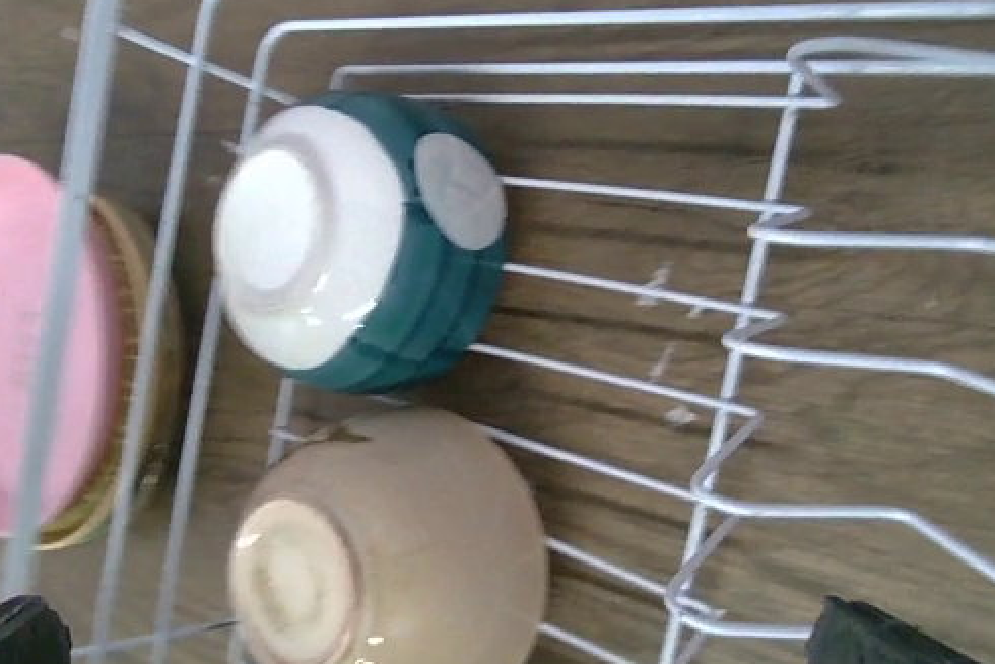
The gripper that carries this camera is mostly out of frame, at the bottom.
[request] How far does the hand need to go straight ahead to be even with the bowl at (360, 220)?
[reply] Roughly 174 millimetres.
[request] Which horizontal and vertical shift centers the end effector on the bowl at (360, 220)?
[reply] 25 millimetres to the left / 6 millimetres up.
[request] To aim at the dish rack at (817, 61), where should the TCP go, across and up or down?
[reply] 118 millimetres to the right / 52 millimetres up.
[request] The dish rack — how far ahead of the fingertips along the approach axis?
[reply] Roughly 191 millimetres.
